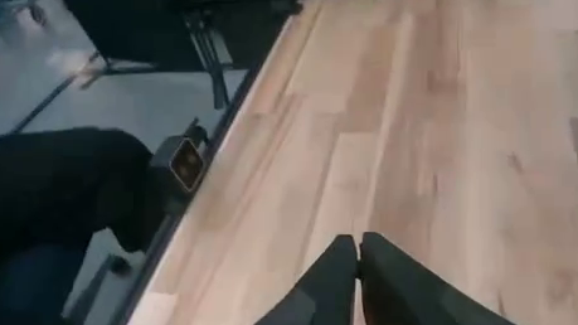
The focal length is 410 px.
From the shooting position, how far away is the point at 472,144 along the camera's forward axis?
382 mm

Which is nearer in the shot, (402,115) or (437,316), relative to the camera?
(437,316)

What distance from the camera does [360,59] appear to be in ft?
1.776

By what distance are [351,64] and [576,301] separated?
1.231ft

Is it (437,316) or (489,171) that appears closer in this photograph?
(437,316)

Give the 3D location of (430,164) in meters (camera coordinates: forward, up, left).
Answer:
(0.379, -0.002, -0.134)

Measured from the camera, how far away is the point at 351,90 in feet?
1.634

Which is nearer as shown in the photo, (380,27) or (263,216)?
(263,216)

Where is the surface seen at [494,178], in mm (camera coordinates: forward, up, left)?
(348, -14, -181)

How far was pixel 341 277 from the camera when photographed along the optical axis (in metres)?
0.076

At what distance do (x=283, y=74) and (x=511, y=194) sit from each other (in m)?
0.339

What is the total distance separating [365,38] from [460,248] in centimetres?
36.3

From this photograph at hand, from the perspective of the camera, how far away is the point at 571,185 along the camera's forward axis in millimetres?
320

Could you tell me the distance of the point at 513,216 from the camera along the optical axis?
31.7cm

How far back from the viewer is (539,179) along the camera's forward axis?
1.093 feet

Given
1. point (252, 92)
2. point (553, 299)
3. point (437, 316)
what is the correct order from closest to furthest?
point (437, 316) → point (553, 299) → point (252, 92)

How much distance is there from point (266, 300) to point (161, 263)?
0.119 meters

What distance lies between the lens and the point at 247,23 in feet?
2.476

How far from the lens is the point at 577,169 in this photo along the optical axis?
33.0cm

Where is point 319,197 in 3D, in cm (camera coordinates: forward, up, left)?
(39.0, -3.3, -3.0)

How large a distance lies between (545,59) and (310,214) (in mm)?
319

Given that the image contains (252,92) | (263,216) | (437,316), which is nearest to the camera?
(437,316)

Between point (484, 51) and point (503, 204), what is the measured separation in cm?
23.9
